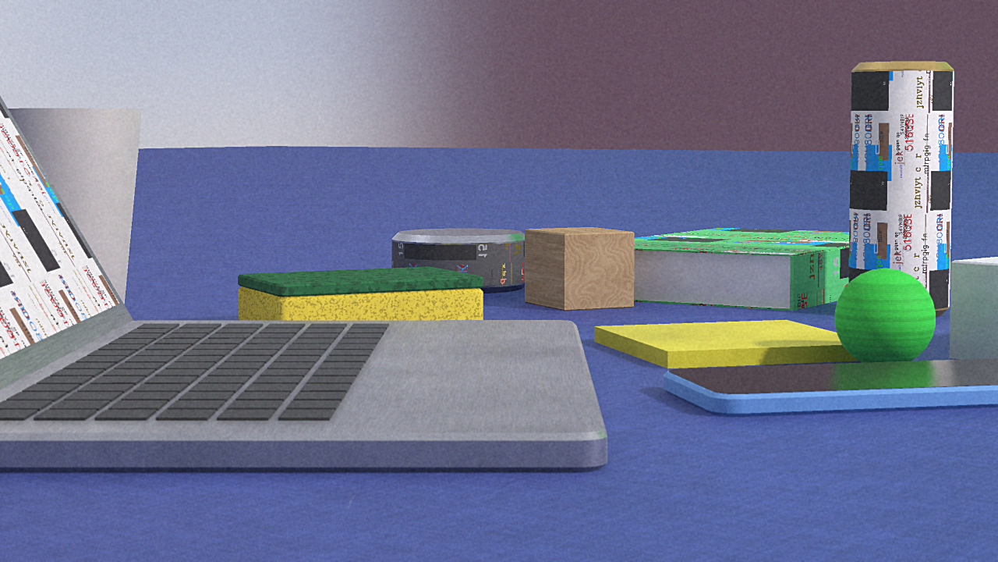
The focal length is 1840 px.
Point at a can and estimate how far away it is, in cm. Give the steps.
Pixel: (902, 172)
Opposite edges: (850, 187), (951, 189)
Apparent span = sqrt((951 - 850)^2 + (189 - 187)^2) = 101 px
Actual span: about 5.2 cm
Depth = focal length * actual span / apparent span = 1840 * 5.2 / 101 = 94.7 cm
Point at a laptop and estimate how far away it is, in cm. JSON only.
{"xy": [261, 375], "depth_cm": 66.6}
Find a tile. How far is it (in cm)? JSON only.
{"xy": [725, 343], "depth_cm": 80.1}
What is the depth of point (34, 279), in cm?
74.4
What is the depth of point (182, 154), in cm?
543.8
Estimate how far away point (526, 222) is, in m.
1.862
